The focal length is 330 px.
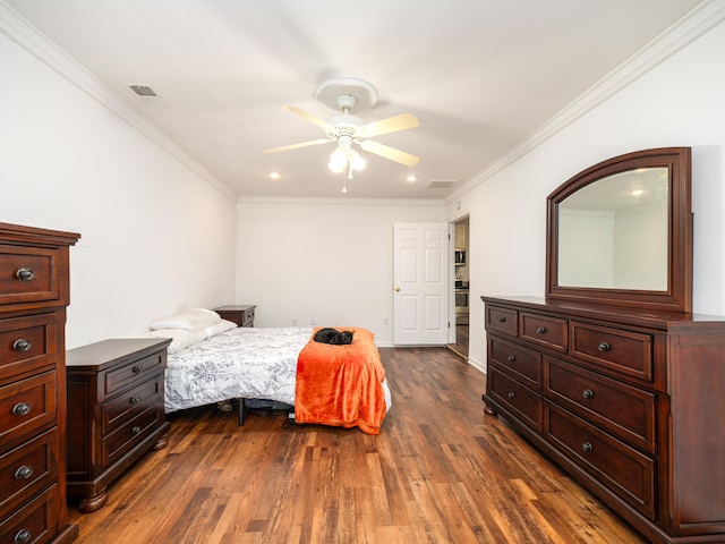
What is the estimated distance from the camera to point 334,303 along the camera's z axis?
228 inches

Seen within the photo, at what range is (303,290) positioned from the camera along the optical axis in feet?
18.9

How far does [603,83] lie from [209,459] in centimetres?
372

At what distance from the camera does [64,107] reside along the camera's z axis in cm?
213

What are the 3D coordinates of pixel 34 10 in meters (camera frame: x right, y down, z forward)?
(-1.69, -1.35, 1.71)

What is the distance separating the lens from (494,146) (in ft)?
11.5

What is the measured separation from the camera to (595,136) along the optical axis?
2455 mm

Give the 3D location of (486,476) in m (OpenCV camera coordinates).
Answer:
(0.77, 1.26, 2.05)

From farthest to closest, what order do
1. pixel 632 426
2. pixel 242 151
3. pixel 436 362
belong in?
1. pixel 436 362
2. pixel 242 151
3. pixel 632 426

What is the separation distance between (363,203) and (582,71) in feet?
12.8

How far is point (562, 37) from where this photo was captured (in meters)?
1.87

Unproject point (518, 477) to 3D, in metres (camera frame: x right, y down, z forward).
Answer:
(0.96, 1.26, 2.04)

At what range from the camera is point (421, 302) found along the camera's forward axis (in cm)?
573

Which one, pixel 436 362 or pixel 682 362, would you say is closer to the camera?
pixel 682 362

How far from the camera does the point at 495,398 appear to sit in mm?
2861

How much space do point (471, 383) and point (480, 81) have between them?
10.0ft

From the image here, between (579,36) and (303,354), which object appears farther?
(303,354)

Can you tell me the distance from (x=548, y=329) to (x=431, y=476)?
3.91 ft

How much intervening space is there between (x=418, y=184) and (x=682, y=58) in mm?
3235

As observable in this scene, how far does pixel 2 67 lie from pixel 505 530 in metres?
3.50

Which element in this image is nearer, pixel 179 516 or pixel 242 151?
pixel 179 516

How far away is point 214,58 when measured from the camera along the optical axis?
2.07m

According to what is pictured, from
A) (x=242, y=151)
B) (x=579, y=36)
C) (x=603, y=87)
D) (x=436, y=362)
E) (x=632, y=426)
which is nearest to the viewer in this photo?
(x=632, y=426)
